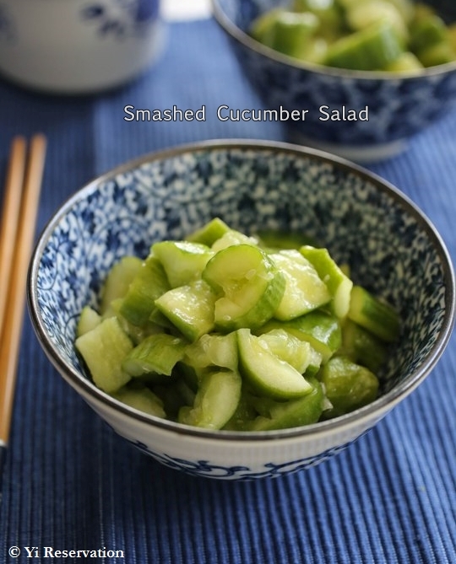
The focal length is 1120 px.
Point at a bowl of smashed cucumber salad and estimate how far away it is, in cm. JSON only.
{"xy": [241, 303], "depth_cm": 37.3}
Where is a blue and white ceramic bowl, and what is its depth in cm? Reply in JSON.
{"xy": [244, 206], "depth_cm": 45.7}
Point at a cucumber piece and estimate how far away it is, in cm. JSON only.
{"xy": [243, 287], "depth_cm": 37.6}
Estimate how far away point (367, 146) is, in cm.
54.6
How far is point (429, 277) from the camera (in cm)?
39.9
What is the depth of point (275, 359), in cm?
36.7
